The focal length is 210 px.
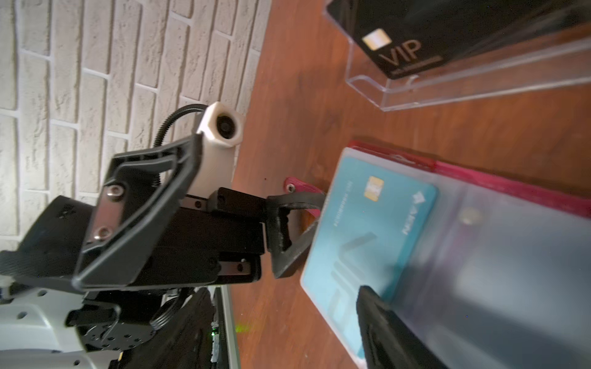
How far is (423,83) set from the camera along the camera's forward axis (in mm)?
101

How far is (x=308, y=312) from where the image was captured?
0.16m

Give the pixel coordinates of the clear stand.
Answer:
[480, 92]

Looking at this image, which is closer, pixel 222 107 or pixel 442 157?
pixel 442 157

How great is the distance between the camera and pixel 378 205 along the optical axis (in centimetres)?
10.3

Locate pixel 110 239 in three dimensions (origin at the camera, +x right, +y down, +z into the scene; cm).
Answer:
(-7.4, 2.4, 8.9)

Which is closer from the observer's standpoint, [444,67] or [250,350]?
[444,67]

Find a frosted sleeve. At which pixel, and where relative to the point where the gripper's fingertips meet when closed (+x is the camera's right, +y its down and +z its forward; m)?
(511, 255), offset (0.073, -0.028, -0.029)

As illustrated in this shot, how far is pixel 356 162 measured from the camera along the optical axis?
0.12 m

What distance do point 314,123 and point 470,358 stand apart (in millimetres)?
169

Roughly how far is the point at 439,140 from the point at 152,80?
1.838ft

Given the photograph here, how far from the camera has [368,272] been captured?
0.10m

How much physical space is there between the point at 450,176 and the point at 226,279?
15.4 cm

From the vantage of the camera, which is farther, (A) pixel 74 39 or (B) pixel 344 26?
(A) pixel 74 39

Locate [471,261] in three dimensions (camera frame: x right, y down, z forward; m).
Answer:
(0.067, 0.027, 0.074)

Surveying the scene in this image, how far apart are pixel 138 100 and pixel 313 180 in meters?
0.49

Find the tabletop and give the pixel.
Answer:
[320, 96]

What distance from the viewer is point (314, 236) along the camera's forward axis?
13.9 centimetres

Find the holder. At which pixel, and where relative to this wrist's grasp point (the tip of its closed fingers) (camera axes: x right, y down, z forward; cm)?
[511,188], offset (7.7, -4.8, -2.6)

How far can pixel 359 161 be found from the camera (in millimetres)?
118

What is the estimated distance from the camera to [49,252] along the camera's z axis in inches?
5.64

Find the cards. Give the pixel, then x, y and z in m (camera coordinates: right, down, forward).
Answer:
[367, 230], at (0.043, 0.024, 0.106)
